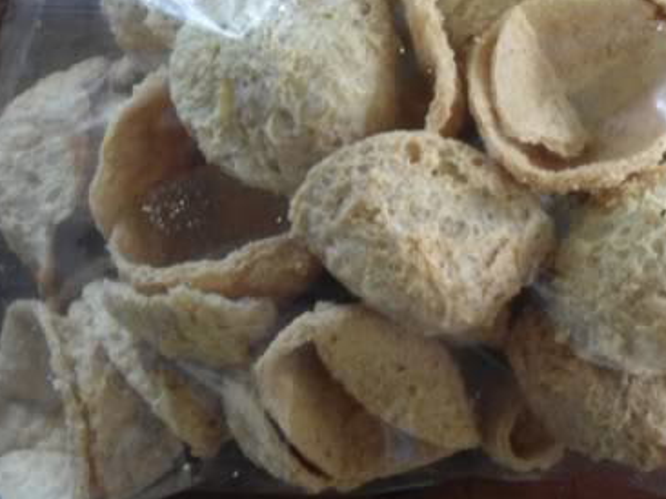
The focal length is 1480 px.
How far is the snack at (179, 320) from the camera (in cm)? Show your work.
Edges: (102, 300), (275, 326)
Real span ≈ 4.4 cm
Span in the image = √((275 - 102)² + (326 - 300)²) = 175 px
Distance from the camera = focal length · real span / span in the image = 1480 · 4.4 / 175 = 37.2 cm
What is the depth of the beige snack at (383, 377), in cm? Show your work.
Edges: (312, 335), (476, 417)
Real span ≈ 4.5 cm
Span in the image = √((476 - 312)² + (417 - 335)²) = 183 px
Distance from the camera = focal length · real span / span in the image = 1480 · 4.5 / 183 = 36.4 cm
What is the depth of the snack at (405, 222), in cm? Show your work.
Edges: (314, 165), (504, 311)
Real span ≈ 5.8 cm
Span in the image = √((504 - 314)² + (311 - 165)²) = 240 px
Distance from the camera = focal length · real span / span in the image = 1480 · 5.8 / 240 = 35.8 cm
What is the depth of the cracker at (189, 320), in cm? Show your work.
Edges: (101, 300), (275, 326)
Real span ≈ 4.4 cm
Span in the image = √((275 - 101)² + (326 - 300)²) = 176 px
Distance from the camera = focal length · real span / span in the image = 1480 · 4.4 / 176 = 37.0 cm
